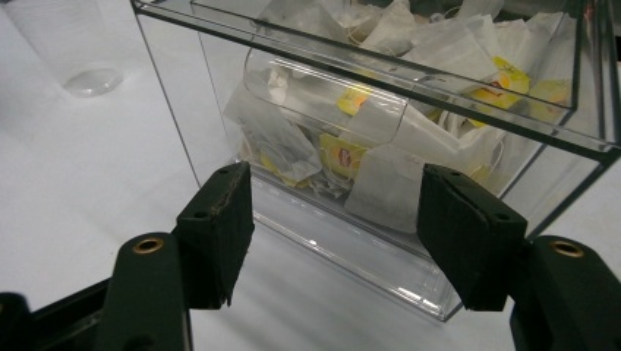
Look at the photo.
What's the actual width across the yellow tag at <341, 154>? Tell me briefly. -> 0.8in or so.
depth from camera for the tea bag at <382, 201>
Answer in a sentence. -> It's 6.2in away.
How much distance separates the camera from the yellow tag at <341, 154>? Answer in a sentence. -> That's 5.8in.
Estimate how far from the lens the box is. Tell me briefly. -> 2.9in or so.
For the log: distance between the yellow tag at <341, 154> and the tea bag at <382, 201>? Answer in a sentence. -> My estimate is 1.3in.
